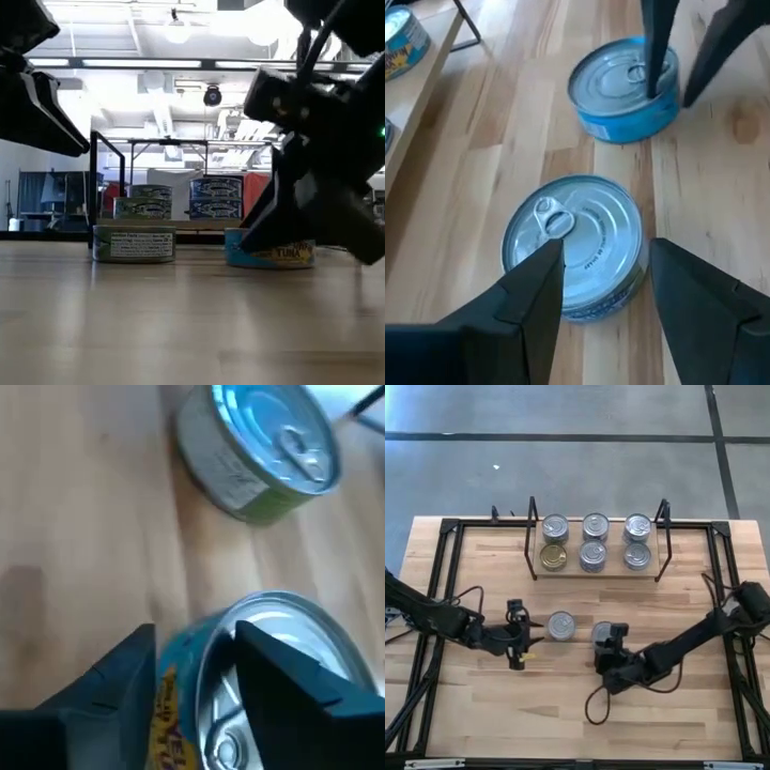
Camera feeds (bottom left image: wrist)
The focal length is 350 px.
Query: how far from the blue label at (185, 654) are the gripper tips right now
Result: About 8 millimeters from the blue label at (185, 654).
